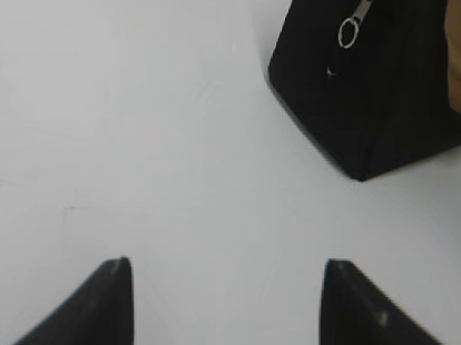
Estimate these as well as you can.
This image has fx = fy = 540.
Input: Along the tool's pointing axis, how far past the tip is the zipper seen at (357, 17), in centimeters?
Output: 28.6 centimeters.
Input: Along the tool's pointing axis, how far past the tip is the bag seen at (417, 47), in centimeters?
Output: 25.9 centimeters.
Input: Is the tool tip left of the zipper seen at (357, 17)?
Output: Yes.
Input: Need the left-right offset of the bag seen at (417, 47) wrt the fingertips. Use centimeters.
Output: Right by 12.5 centimeters.
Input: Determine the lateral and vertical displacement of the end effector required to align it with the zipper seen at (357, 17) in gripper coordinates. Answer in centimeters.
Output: Right by 9.1 centimeters, then up by 2.9 centimeters.
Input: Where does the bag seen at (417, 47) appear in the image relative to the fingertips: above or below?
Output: Above.
